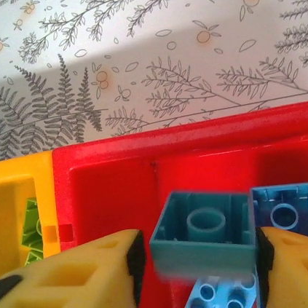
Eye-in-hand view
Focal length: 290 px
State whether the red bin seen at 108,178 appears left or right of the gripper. The red bin seen at 108,178? left.
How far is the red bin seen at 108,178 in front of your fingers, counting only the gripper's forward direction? 4 centimeters forward.
